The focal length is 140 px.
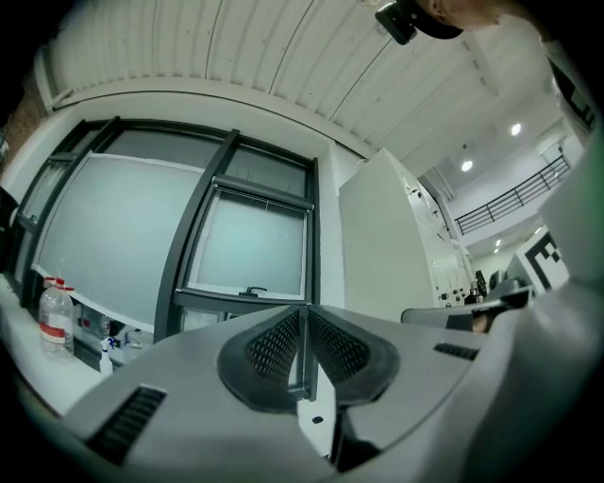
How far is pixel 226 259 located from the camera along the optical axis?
2.818 feet

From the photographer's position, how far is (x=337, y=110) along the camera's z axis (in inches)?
47.41

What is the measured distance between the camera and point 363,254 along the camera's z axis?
641 mm

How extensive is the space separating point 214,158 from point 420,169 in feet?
7.90

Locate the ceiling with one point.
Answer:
(282,58)

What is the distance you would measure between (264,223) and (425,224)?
987mm

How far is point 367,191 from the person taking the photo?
693 mm

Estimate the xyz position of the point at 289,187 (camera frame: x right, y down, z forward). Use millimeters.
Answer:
(-131, -531, 1383)

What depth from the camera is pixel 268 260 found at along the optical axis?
0.98 metres

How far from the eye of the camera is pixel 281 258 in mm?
1029

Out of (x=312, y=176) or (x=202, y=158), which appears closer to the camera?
(x=202, y=158)

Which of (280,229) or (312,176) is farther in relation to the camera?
(312,176)

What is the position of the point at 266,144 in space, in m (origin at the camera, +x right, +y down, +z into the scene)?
(-0.374, -1.000, 1.313)

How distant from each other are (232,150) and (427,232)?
5.236ft

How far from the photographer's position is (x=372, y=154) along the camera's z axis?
156.0 cm

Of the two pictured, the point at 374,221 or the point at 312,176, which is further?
the point at 312,176

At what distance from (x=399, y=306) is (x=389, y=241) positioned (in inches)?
9.86

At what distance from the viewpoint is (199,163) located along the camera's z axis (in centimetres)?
100.6
